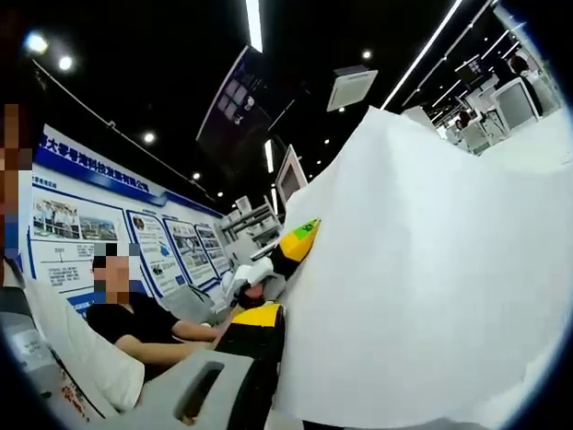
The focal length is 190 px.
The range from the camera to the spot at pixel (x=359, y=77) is 95.3in.
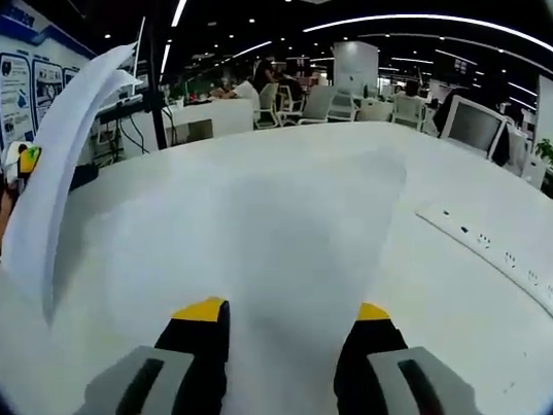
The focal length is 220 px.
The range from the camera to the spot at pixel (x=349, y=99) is 112.3in.
